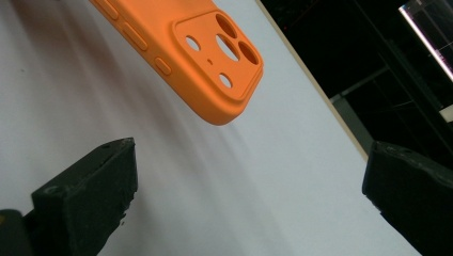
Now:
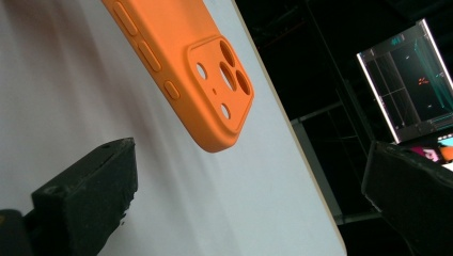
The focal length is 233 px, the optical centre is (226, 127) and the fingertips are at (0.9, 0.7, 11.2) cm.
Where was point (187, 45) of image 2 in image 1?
[173, 20]
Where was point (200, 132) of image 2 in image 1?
[200, 105]
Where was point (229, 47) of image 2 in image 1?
[228, 20]
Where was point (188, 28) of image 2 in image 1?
[174, 4]
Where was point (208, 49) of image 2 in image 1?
[201, 22]
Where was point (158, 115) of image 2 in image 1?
[178, 105]
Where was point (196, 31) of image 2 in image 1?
[184, 6]
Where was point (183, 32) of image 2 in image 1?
[167, 8]
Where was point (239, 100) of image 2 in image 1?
[244, 70]
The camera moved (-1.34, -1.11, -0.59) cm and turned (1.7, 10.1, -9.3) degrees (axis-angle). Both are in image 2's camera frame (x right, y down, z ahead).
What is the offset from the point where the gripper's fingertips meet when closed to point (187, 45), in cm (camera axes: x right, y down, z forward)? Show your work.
Match in image 1: (173, 20)
Lens distortion: small
Without the rotation = (173, 20) rotated by (-1.7, -10.1, 9.3) degrees = (147, 12)
Parallax in x = 147 − 187 = -40 px
Pixels from centre = 147 − 226 = -79 px
Depth = (focal length × move right − pixels from centre × move ahead) / parallax = (233 × (-1.34) − (-79) × (-0.59)) / (-40) = (-312.22 − 46.61) / (-40) = -358.83 / (-40) = 9.0 cm
Right of the camera = (x − centre x) × depth / focal length = (187 − 226) × 9.0 / 233 = -1.5 cm
Down from the camera = (y − centre y) × depth / focal length = (45 − 127) × 9.0 / 233 = -3.2 cm
Offset = (right, down, depth) − fingertips = (-1.5, -3.2, 9.0) − (0.9, 0.7, 11.2) = (-2.4, -3.9, -2.2) cm
Between the fingers? no
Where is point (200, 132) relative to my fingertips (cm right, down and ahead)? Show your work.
Match in image 1: (200, 105)
Lens distortion: small
Without the rotation = (200, 105) rotated by (-1.7, -10.1, 9.3) degrees = (161, 104)
Parallax in x = 161 − 200 = -39 px
Pixels from centre = 161 − 226 = -65 px
Depth = (focal length × move right − pixels from centre × move ahead) / parallax = (233 × (-1.34) − (-65) × (-0.59)) / (-39) = (-312.22 − 38.35) / (-39) = -350.57 / (-39) = 9.0 cm
Right of the camera = (x − centre x) × depth / focal length = (200 − 226) × 9.0 / 233 = -1.0 cm
Down from the camera = (y − centre y) × depth / focal length = (132 − 127) × 9.0 / 233 = 0.2 cm
Offset = (right, down, depth) − fingertips = (-1.0, 0.2, 9.0) − (0.9, 0.7, 11.2) = (-1.9, -0.5, -2.2) cm
Between the fingers? maybe
